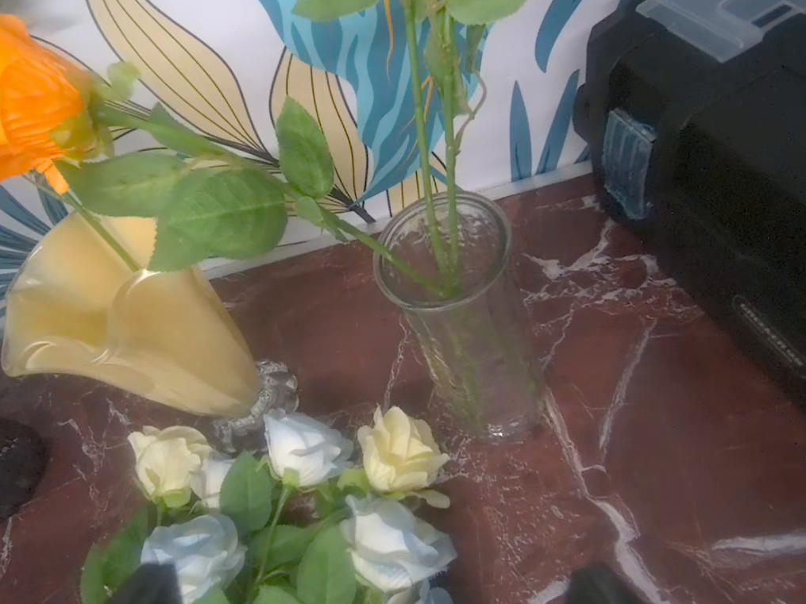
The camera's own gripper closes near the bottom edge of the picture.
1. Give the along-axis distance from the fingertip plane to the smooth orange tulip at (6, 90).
Still 150 millimetres.
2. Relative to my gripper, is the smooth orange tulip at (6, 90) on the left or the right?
Confirmed: left.
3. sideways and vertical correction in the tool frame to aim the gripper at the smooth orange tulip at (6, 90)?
Go 140 millimetres to the left and 58 millimetres up.
